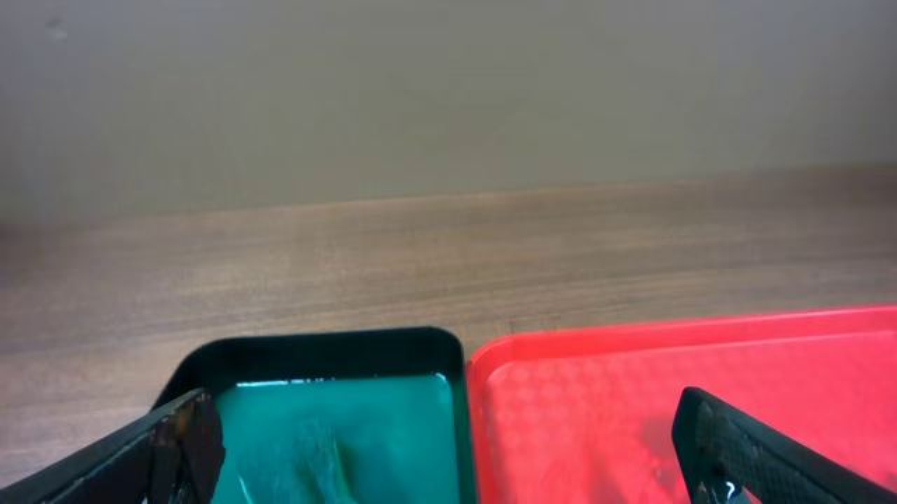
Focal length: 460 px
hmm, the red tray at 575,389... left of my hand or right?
Right
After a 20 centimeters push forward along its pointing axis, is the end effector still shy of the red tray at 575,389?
Nope
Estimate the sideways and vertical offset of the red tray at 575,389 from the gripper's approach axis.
Right 8.6 centimeters; down 15.0 centimeters
